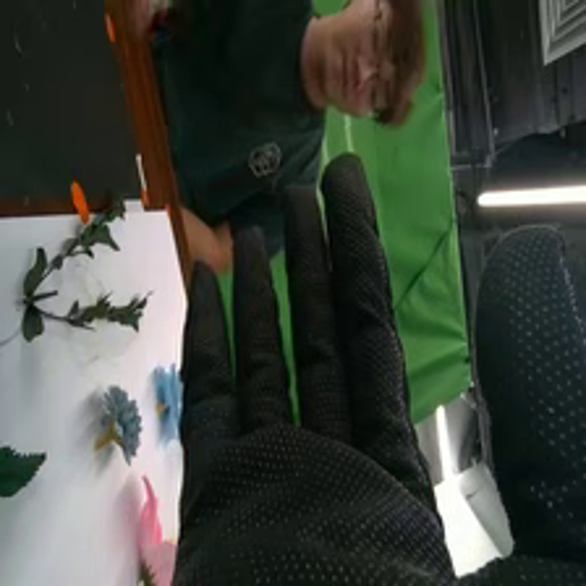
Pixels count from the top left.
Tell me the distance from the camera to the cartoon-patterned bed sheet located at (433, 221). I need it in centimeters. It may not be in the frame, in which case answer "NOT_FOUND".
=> NOT_FOUND
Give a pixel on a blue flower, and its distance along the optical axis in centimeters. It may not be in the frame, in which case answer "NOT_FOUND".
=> (121, 422), 21.7 cm
